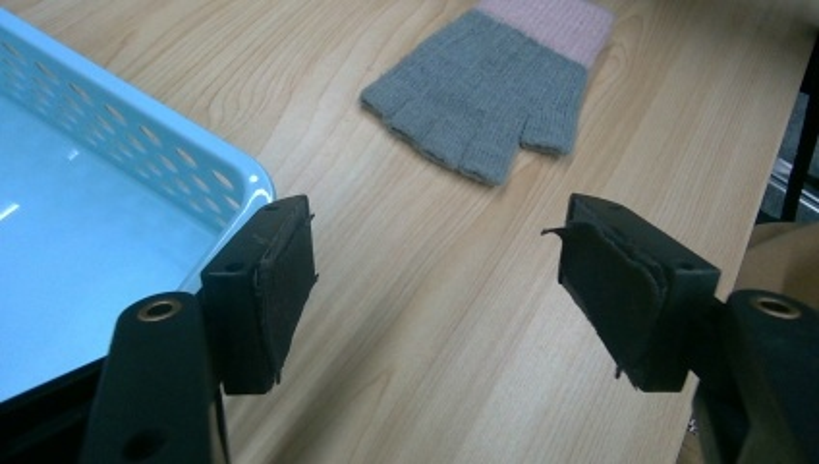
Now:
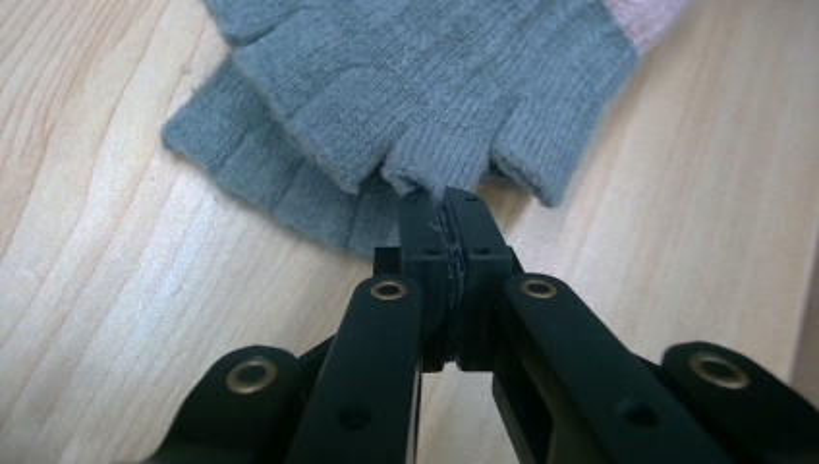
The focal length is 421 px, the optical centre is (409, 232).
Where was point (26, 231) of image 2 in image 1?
[277, 135]
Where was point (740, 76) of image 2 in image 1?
[705, 119]
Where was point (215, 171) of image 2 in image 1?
[385, 119]
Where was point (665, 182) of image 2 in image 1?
[653, 170]
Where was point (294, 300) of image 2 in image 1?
[422, 195]
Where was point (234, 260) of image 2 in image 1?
[390, 168]
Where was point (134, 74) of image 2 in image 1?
[341, 66]
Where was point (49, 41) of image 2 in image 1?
[297, 45]
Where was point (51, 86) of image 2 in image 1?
[296, 66]
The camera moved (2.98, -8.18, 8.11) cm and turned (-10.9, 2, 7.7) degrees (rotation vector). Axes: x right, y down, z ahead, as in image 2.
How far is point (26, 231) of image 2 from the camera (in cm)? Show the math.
In image 1: (277, 135)
Lens distortion: small
With the camera's turn undone = (277, 135) rotated by (10.9, -2, -7.7) degrees = (234, 66)
Disparity in x = 234 − 26 = 208 px
Pixels from centre = 234 − 409 = -175 px
Depth = (focal length × move right − pixels from centre × move ahead) ÷ disparity = (421 × 2.98 − (-175) × 8.11) ÷ 208 = (1254.58 − (-1419.25)) ÷ 208 = 2673.83 ÷ 208 = 12.9 cm
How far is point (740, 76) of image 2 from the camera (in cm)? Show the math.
In image 1: (705, 119)
Lens distortion: small
With the camera's turn undone = (705, 119) rotated by (10.9, -2, -7.7) degrees = (682, -10)
Disparity in y = -10 − 76 = -86 px
Pixels from centre = -10 − 232 = -242 px
Depth = (focal length × move down − pixels from centre × move ahead) ÷ disparity = (421 × (-8.18) − (-242) × 8.11) ÷ (-86) = (-3443.78 − (-1962.62)) ÷ (-86) = -1481.16 ÷ (-86) = 17.2 cm
